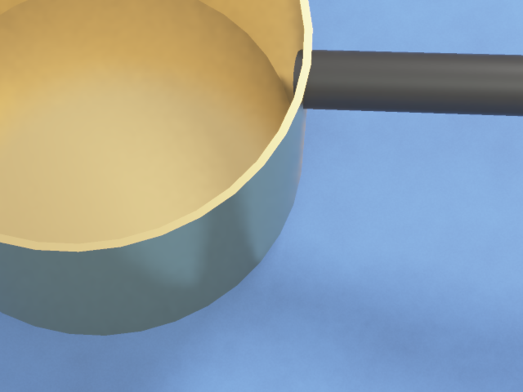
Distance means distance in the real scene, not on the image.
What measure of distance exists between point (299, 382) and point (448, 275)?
0.07 metres

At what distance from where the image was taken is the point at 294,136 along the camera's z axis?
2.017ft

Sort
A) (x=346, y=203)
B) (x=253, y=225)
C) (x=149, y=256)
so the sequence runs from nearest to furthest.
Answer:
(x=149, y=256), (x=253, y=225), (x=346, y=203)

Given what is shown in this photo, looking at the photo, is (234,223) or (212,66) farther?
(212,66)

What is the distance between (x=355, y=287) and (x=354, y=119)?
76 mm

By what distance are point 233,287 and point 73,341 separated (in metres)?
0.07

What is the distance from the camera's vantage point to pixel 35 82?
705 millimetres

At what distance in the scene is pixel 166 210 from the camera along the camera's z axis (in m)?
0.68

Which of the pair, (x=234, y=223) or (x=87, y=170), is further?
(x=87, y=170)

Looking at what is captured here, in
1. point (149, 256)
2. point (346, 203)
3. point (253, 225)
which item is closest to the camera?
point (149, 256)

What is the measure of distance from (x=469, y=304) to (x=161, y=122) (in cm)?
14.9

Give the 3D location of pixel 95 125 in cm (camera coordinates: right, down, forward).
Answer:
(-7.0, -3.0, 69.7)

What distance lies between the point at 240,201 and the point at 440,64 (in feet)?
0.28

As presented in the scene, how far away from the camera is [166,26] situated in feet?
2.35

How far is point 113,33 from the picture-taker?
0.71 metres

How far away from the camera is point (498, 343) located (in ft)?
2.16

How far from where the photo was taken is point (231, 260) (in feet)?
2.10

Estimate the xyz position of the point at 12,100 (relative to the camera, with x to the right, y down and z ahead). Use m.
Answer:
(-0.105, -0.041, 0.702)

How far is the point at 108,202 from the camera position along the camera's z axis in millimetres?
682

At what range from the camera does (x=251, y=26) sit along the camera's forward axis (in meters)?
0.70

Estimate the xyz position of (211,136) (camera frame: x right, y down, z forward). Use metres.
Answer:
(-0.021, -0.025, 0.694)
